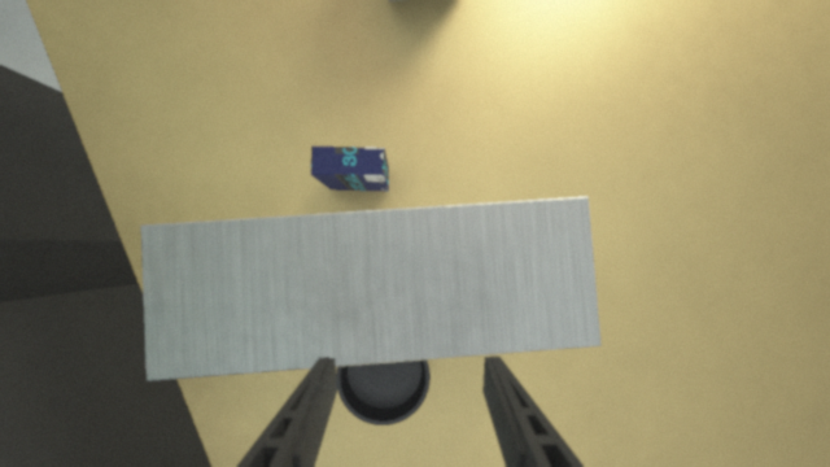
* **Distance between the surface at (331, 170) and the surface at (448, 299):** 9.9 centimeters
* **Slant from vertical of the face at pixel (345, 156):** 90°
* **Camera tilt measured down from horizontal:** 87°
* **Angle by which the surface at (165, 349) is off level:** 0°
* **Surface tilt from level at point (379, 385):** 0°
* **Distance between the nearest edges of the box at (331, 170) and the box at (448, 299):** 2.3 centimeters
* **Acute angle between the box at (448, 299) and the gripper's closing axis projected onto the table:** 4°
